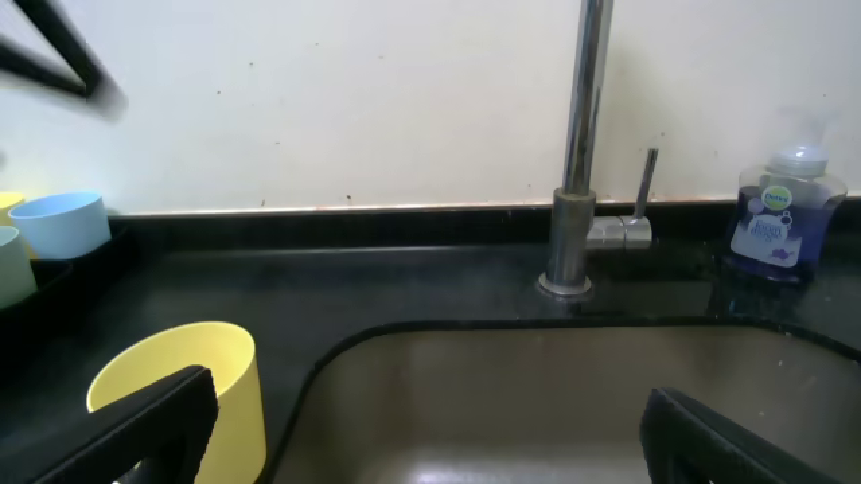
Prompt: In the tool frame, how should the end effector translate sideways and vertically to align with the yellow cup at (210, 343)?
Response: Left by 131 mm / down by 97 mm.

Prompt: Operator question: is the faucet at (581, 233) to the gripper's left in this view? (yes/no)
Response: No.

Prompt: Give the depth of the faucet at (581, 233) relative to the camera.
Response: About 386 mm.

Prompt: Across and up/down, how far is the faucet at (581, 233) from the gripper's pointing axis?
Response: Right by 129 mm / down by 96 mm.

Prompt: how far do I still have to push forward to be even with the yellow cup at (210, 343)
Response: About 129 mm.

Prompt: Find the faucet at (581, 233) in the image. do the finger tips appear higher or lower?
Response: Lower.

